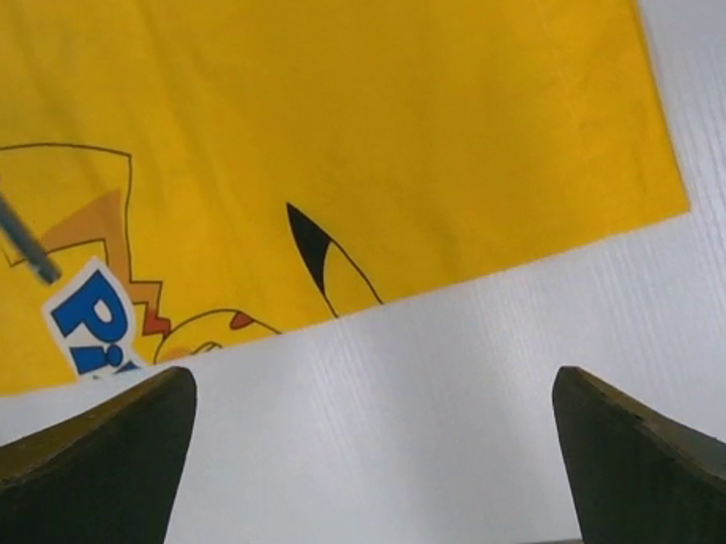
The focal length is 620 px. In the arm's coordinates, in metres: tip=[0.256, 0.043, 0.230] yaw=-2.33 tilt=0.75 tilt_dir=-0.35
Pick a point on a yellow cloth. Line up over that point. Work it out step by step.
Yellow cloth: at (264, 119)
Spot straight below the gripper: (512, 256)
Offset right in the image ≈ -0.154 m
Offset up in the image ≈ 0.077 m
Image right, in the arm's axes = (cos(yaw), sin(yaw)) = (cos(-2.33), sin(-2.33)) = (-0.688, -0.725)
Image up, in the arm's axes = (-sin(yaw), cos(yaw)) = (0.725, -0.688)
Move = offset right × image right + offset up × image up = -0.154 × (-0.688, -0.725) + 0.077 × (0.725, -0.688) = (0.162, 0.059) m
Target = tip + move = (0.256, 0.043) + (0.162, 0.059) = (0.418, 0.102) m
Distance to move = √(0.162² + 0.059²) = 0.172 m
Lined up before moving (within 0.02 m)? 0.172 ≥ 0.02, so no
